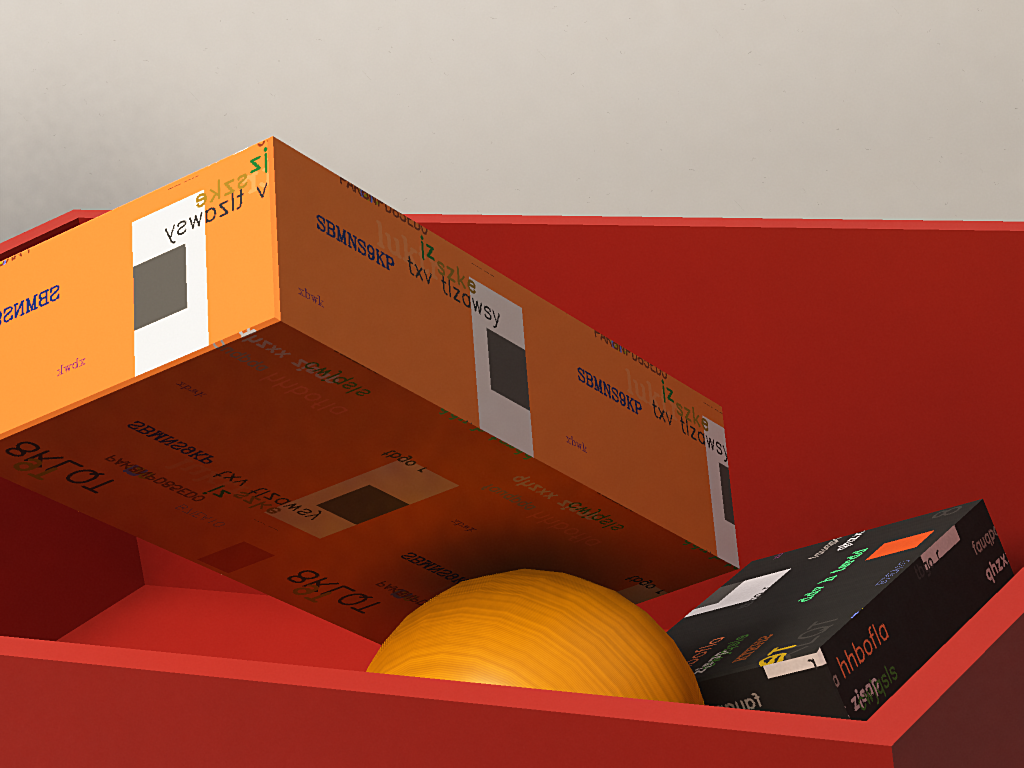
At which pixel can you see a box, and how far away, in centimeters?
(344, 403), 67.5 centimeters

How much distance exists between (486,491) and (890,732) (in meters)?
0.19

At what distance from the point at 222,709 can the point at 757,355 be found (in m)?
0.29

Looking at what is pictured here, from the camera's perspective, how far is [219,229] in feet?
2.16

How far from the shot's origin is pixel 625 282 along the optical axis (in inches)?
34.82

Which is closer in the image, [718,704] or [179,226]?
[179,226]

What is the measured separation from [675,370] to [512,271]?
0.05 m

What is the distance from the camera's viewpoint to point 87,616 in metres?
0.98

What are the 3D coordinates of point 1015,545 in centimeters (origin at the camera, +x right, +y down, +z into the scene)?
(13.0, 4.2, 85.0)

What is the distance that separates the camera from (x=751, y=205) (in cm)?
144.9

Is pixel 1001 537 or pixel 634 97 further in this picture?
pixel 634 97

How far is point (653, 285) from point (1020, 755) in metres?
0.31

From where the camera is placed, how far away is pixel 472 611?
2.377 ft

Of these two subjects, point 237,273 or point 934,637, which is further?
point 934,637

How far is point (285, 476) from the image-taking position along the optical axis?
703 millimetres

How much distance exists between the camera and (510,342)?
2.333ft

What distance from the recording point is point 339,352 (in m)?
0.66

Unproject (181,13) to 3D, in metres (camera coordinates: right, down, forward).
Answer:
(-0.145, -0.162, 1.440)
